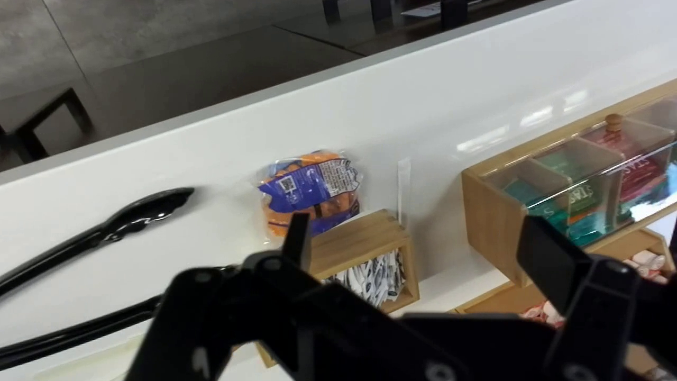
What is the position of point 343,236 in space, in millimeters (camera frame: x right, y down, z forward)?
(3, 47, 413)

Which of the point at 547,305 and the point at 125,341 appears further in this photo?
the point at 547,305

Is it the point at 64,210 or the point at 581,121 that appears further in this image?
the point at 581,121

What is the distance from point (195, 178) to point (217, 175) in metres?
0.02

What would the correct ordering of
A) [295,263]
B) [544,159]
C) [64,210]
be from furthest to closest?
[544,159] → [64,210] → [295,263]

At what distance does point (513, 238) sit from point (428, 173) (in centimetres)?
11.1

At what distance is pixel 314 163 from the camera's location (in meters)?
0.36

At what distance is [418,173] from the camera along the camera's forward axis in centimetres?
43.1

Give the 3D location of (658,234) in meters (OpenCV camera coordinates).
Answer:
(0.495, 0.067, 0.607)

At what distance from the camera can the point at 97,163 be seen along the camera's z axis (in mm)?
316

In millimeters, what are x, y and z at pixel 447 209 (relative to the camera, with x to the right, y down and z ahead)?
(128, 21, 467)

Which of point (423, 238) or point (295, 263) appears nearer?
point (295, 263)

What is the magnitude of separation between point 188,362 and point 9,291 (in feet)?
1.14

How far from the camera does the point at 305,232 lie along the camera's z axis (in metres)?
0.14

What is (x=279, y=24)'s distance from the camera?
98.8cm

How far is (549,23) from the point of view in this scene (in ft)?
1.32

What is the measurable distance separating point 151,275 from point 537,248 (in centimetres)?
34.5

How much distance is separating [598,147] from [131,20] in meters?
1.07

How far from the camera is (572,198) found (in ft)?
1.30

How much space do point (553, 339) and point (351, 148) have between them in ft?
1.05

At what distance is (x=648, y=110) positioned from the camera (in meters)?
0.46

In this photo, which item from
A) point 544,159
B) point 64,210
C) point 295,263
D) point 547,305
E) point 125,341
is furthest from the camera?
point 547,305

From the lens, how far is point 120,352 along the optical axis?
1.297 ft
